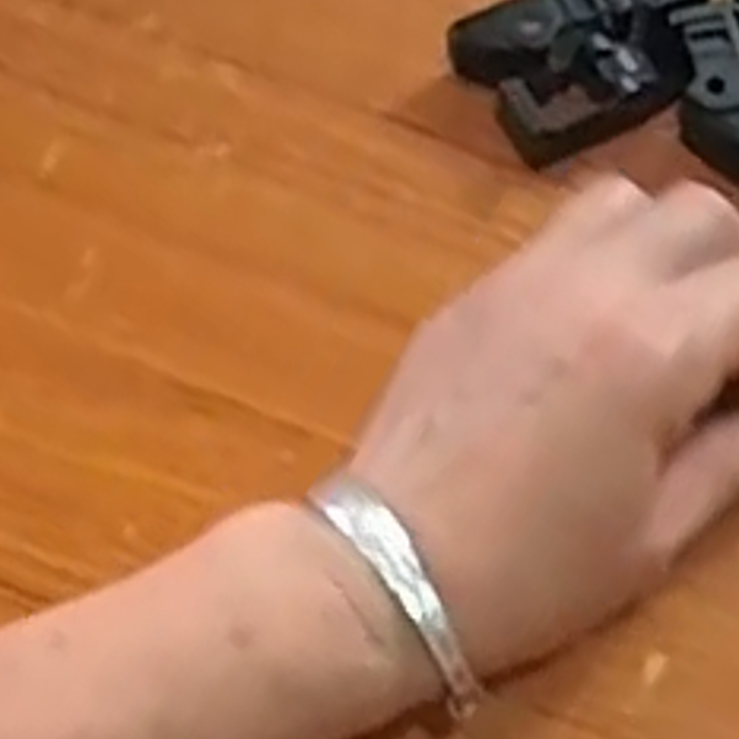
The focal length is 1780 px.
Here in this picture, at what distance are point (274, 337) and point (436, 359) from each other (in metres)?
0.074

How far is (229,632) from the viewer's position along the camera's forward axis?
1.208ft

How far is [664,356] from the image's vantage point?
1.263 ft

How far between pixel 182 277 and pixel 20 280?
0.043 metres

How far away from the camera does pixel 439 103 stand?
19.78 inches

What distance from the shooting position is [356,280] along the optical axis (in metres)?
0.472

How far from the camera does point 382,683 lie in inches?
15.01

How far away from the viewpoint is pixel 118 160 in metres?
0.499

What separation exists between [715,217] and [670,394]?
5.5 centimetres

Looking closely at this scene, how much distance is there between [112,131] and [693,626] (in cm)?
21.3

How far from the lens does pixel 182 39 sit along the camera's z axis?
0.515m

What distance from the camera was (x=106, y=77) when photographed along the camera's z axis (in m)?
0.511

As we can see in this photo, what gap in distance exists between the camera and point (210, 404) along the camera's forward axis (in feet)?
1.531

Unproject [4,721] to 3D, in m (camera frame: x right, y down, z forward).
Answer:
(-0.071, 0.068, 0.353)

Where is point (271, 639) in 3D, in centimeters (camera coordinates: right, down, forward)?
(-2.0, 5.6, 37.0)

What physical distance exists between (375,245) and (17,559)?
0.404ft

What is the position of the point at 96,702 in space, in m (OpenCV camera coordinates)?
(-0.054, 0.066, 0.359)
